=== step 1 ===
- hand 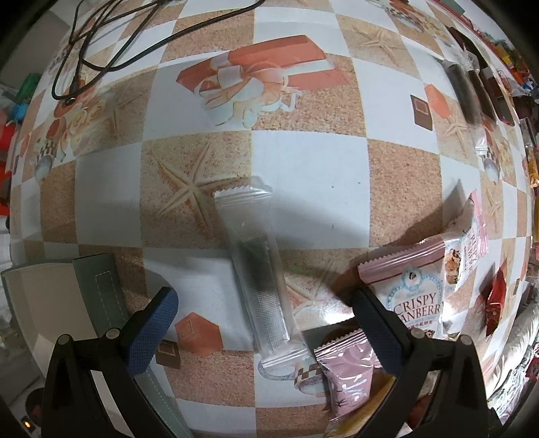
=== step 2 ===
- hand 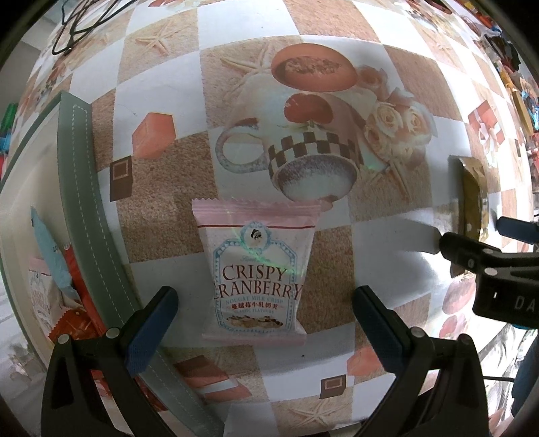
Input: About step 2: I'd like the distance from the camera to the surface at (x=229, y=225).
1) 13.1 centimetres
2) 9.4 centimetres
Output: 2
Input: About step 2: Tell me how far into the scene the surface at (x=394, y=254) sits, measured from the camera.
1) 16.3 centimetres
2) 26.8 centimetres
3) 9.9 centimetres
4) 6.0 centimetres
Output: 3
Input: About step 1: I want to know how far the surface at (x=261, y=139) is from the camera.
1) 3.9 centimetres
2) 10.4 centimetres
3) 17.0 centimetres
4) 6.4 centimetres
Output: 2
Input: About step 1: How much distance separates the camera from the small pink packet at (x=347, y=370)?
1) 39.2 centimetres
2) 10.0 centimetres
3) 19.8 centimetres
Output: 2
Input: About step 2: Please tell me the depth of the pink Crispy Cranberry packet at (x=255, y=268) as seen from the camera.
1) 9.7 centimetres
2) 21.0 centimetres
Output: 1
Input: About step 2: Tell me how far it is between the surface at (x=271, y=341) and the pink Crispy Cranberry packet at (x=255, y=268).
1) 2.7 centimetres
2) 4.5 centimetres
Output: 2
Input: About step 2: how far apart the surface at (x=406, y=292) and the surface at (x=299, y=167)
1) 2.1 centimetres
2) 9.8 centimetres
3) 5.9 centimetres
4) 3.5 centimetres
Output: 2
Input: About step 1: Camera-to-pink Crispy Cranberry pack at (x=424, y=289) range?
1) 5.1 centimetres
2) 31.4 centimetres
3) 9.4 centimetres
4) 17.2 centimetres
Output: 3
